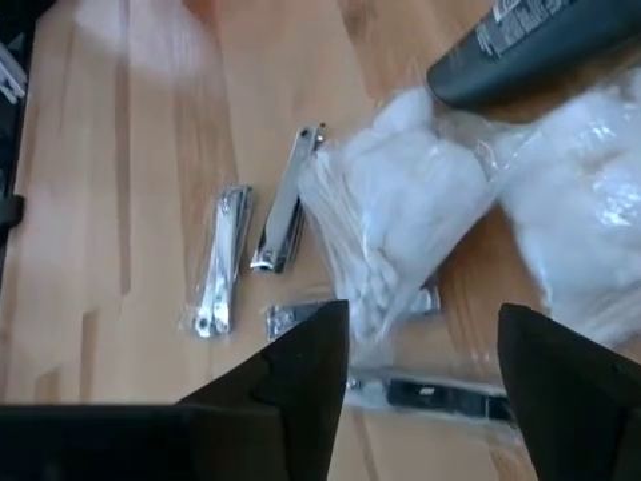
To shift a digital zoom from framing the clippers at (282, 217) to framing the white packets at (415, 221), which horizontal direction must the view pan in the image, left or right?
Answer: right
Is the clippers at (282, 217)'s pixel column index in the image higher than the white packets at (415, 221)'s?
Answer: no
